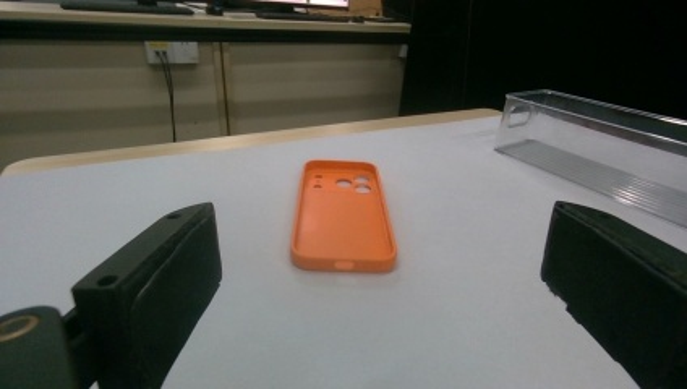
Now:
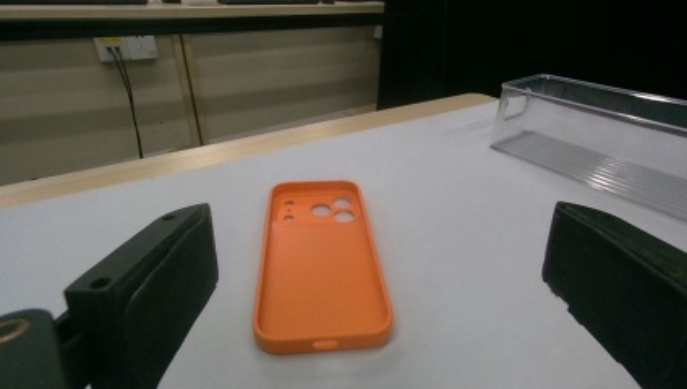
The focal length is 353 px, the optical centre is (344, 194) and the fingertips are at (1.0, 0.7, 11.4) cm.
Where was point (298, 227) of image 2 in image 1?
[325, 194]
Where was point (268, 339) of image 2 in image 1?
[301, 256]
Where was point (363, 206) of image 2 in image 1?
[380, 184]
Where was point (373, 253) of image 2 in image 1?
[385, 214]
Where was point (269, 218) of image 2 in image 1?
[303, 184]
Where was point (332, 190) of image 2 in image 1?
[355, 169]
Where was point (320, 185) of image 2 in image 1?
[344, 164]
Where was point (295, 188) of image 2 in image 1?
[324, 165]
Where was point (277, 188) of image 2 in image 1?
[309, 164]
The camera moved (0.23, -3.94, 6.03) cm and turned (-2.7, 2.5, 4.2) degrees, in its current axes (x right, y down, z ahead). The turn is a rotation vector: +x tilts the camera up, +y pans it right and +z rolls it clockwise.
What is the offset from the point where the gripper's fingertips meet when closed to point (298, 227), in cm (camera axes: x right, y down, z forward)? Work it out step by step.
Match in image 1: (325, 194)
Lens distortion: small
Without the rotation = (325, 194) rotated by (2.7, -2.5, -4.2) degrees = (309, 179)
Disparity in y = 179 - 227 = -48 px
Pixels from centre = 179 - 194 = -15 px
Depth = (focal length * move down - pixels from centre * move ahead) / disparity = (353 * (-3.94) - (-15) * 6.03) / (-48) = (-1390.82 - (-90.45)) / (-48) = -1300.37 / (-48) = 27.1 cm
Right of the camera = (x - centre x) * depth / focal length = (298 - 344) * 27.1 / 353 = -3.5 cm
Down from the camera = (y - centre y) * depth / focal length = (227 - 194) * 27.1 / 353 = 2.5 cm
From the fingertips = (right, down, depth) - fingertips = (-3.5, 2.5, 27.1) - (1.0, 0.7, 11.4) = (-4.5, 1.8, 15.7) cm
Between the fingers? no
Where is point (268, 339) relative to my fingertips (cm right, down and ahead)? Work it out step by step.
Match in image 1: (301, 256)
Lens distortion: small
Without the rotation = (301, 256) rotated by (2.7, -2.5, -4.2) degrees = (290, 243)
Disparity in y = 243 - 339 = -96 px
Pixels from centre = 243 - 194 = 49 px
Depth = (focal length * move down - pixels from centre * move ahead) / disparity = (353 * (-3.94) - 49 * 6.03) / (-96) = (-1390.82 - 295.47) / (-96) = -1686.29 / (-96) = 17.6 cm
Right of the camera = (x - centre x) * depth / focal length = (268 - 344) * 17.6 / 353 = -3.8 cm
Down from the camera = (y - centre y) * depth / focal length = (339 - 194) * 17.6 / 353 = 7.2 cm
From the fingertips = (right, down, depth) - fingertips = (-3.8, 7.2, 17.6) - (1.0, 0.7, 11.4) = (-4.8, 6.5, 6.2) cm
Between the fingers? no
